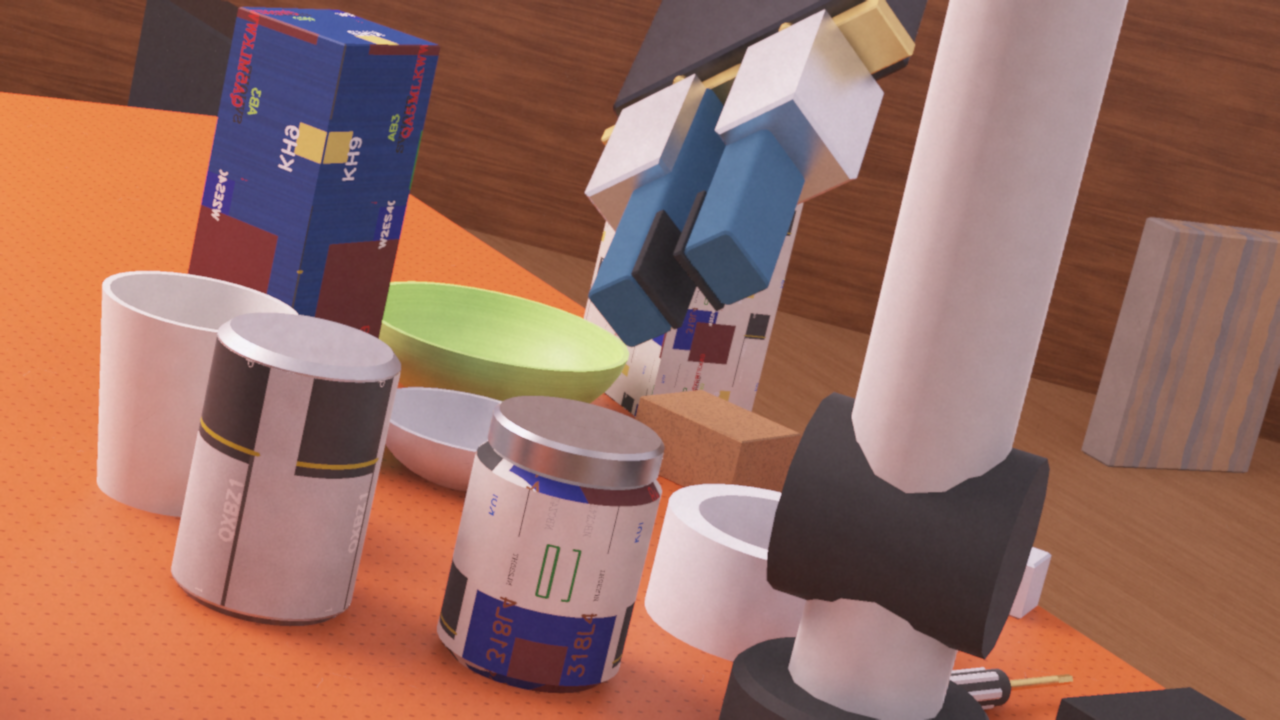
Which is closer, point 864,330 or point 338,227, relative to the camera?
point 338,227

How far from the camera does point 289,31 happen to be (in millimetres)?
1252

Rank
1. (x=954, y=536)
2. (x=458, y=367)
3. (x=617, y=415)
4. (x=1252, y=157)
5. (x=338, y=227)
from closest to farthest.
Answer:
1. (x=954, y=536)
2. (x=617, y=415)
3. (x=338, y=227)
4. (x=458, y=367)
5. (x=1252, y=157)

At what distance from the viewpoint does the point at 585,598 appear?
106.4cm

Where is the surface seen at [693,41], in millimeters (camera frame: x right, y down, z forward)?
(14, -84, 721)

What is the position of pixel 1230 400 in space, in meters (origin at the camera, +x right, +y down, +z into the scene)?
(0.943, 0.065, 4.345)

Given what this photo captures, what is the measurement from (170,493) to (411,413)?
0.194 metres

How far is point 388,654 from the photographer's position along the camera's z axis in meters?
1.079

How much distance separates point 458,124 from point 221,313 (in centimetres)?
361.3

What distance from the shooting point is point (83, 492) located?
3.863 ft

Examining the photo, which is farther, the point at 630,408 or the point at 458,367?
the point at 630,408

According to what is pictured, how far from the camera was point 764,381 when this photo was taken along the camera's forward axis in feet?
14.064

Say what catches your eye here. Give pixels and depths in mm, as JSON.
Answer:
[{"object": "jar", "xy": [552, 544], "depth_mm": 1055}, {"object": "can", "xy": [285, 468], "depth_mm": 1059}]

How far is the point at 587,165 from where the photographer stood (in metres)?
4.785

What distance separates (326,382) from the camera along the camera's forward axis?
3.450ft

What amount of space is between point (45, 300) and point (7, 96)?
19.99 inches

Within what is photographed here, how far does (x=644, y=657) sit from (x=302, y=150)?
0.965ft

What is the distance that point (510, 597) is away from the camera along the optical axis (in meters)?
1.063
